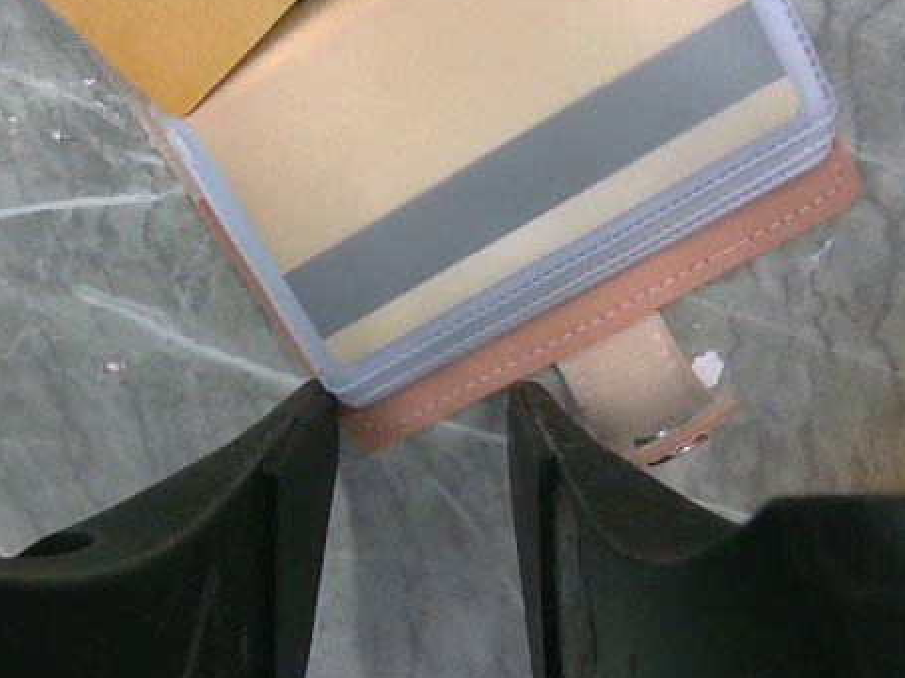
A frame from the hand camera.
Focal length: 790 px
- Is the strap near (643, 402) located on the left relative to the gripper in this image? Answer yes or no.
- no
